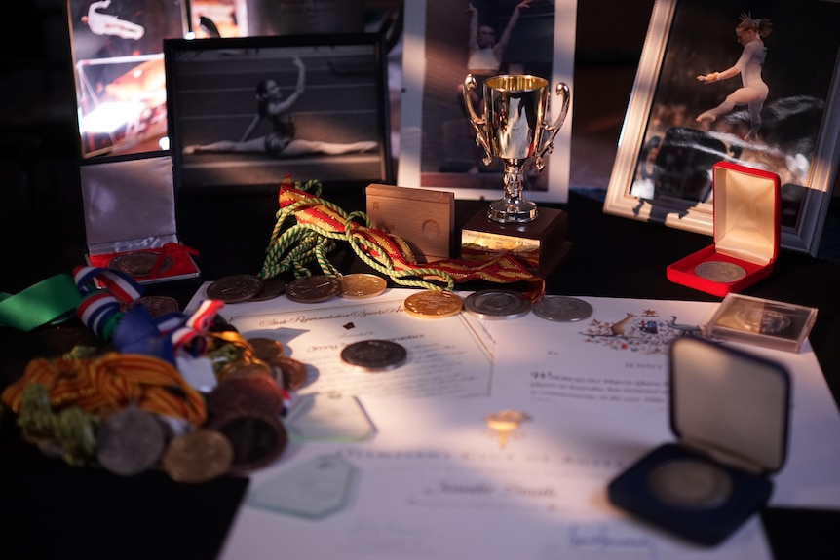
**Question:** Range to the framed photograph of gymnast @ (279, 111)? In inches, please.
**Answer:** Roughly 56.0in from the viewpoint.

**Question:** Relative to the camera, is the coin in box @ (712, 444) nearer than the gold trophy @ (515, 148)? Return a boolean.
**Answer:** true

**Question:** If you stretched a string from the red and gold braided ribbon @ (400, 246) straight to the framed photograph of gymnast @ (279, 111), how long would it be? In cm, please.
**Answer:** approx 25.1cm

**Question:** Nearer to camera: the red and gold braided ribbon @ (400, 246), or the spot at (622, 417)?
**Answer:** The spot at (622, 417), I think.

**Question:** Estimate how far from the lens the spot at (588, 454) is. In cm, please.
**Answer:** Close to 99.9cm.

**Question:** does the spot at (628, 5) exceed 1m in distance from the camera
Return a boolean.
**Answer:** true

